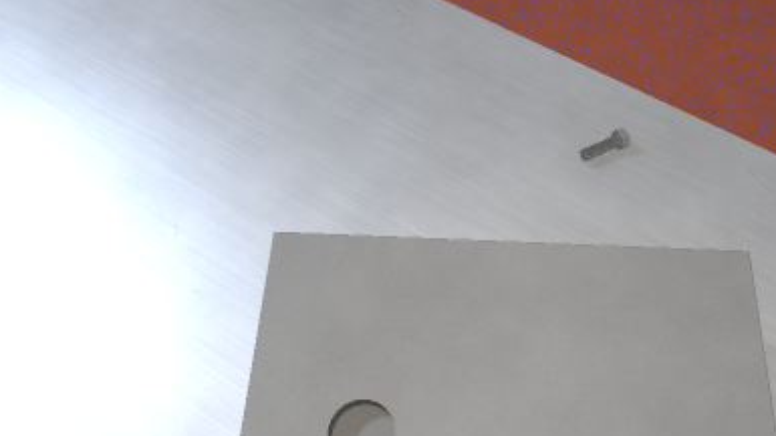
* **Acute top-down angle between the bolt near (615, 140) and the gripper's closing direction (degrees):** 25°
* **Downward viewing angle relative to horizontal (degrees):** 61°
